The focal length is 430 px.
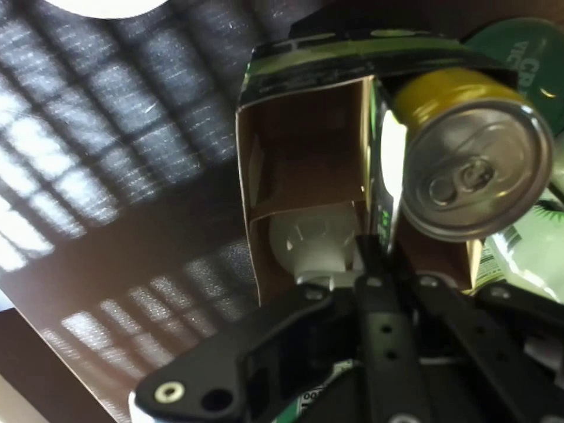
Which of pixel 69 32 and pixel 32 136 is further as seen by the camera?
pixel 32 136

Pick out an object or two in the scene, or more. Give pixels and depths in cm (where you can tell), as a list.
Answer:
- yellow can [466, 194]: 13.1 cm
- pale bottle [313, 238]
- box [298, 74]

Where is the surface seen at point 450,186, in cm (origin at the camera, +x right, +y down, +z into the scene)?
(5.2, -0.8, 13.0)

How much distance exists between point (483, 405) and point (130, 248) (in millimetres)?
318

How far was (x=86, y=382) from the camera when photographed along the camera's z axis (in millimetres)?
442

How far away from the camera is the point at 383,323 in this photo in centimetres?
9.9

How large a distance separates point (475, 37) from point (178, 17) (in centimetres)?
17.9

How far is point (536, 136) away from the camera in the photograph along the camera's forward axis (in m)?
0.121

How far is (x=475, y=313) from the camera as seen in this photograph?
102 millimetres

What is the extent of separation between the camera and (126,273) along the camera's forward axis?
0.369 m

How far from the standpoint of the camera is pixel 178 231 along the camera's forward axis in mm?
343

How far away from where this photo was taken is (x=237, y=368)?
3.63 inches

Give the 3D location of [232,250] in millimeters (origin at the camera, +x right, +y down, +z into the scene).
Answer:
(-39, 31, 347)

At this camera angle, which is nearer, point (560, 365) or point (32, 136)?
point (560, 365)

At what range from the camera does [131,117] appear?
30.1cm

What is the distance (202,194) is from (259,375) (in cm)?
23.9

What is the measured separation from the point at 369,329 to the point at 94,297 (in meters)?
0.346

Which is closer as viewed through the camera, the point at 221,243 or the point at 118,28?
the point at 118,28
